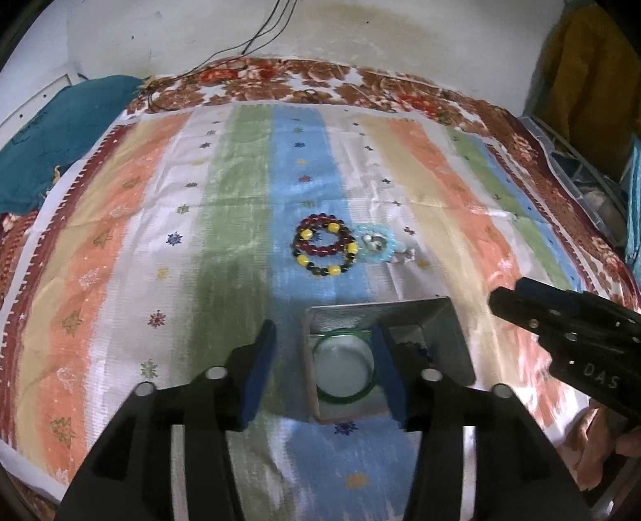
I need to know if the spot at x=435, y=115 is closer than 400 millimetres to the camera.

no

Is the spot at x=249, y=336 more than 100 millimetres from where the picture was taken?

yes

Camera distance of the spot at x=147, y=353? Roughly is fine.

about 200 millimetres

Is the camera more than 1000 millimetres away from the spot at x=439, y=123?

no

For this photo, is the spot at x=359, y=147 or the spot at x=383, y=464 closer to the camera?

the spot at x=383, y=464

